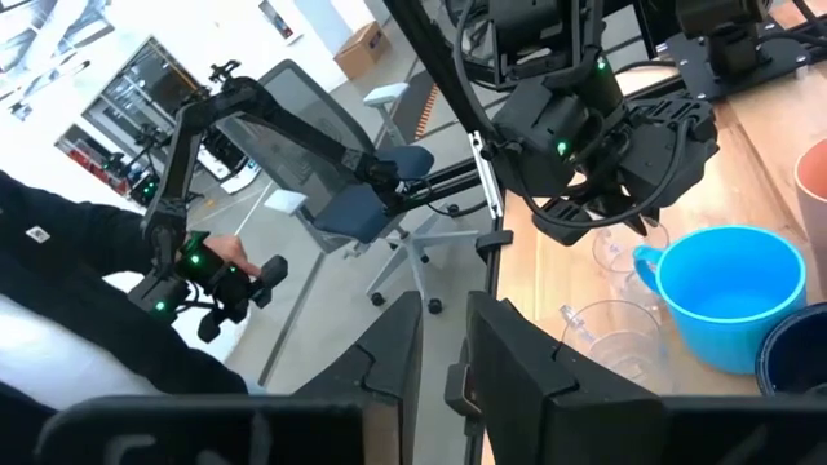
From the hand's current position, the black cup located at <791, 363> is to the right.
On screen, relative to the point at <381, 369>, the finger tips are higher.
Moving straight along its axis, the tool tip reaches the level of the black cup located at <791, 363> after 0.123 metres.
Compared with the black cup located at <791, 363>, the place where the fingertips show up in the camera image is higher.
